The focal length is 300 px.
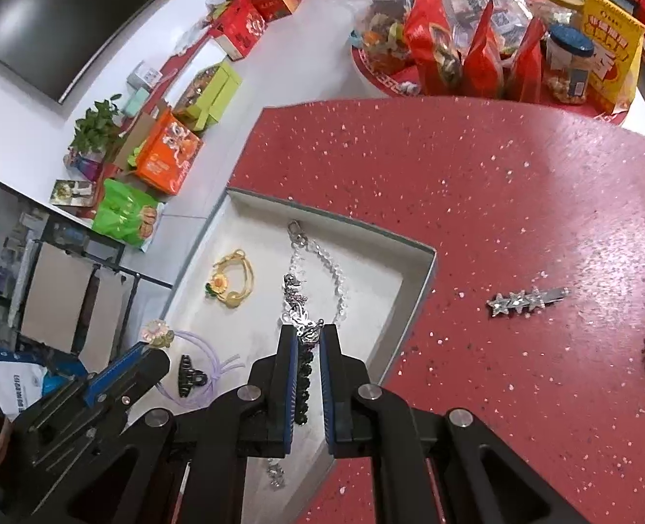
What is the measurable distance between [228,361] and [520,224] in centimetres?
27.5

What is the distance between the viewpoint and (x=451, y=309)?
0.201m

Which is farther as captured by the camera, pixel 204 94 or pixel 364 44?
pixel 204 94

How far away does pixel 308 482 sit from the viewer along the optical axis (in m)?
0.190

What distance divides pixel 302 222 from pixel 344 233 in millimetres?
43

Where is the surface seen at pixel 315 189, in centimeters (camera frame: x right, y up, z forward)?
(-0.6, 7.0, 28.2)

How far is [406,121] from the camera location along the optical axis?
0.873ft

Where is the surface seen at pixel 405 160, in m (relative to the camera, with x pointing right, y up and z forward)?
(0.076, 0.091, 0.253)

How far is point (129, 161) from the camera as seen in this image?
1.119 meters

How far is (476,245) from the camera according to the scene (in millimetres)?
207

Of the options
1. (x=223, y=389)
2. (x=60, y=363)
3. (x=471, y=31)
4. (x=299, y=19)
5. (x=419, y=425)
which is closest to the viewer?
(x=419, y=425)

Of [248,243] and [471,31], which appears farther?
[471,31]

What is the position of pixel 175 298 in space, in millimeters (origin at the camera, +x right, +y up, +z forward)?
(-145, -36, 270)

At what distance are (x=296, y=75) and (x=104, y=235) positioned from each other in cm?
122.7

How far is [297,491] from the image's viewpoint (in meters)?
0.190

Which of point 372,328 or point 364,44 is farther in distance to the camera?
point 364,44

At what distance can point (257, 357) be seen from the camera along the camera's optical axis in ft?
0.797

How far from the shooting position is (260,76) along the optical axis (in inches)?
55.50

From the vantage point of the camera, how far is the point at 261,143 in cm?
33.4

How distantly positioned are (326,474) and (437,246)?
185 mm

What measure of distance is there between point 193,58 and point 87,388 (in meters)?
1.865

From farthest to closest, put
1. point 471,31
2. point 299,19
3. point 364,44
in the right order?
point 299,19
point 364,44
point 471,31

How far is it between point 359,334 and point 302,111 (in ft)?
0.863
